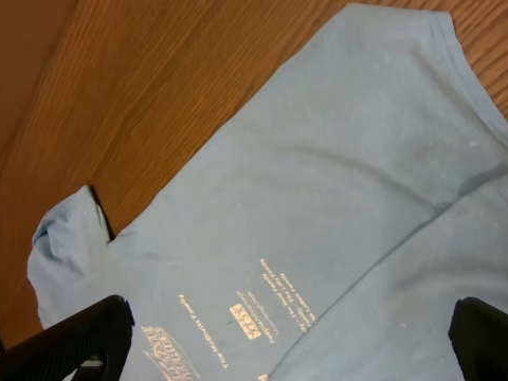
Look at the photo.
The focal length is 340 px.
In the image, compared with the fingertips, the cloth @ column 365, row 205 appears higher.
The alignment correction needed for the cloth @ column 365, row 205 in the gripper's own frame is 63 mm right and 65 mm down.
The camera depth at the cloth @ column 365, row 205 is 297 mm.
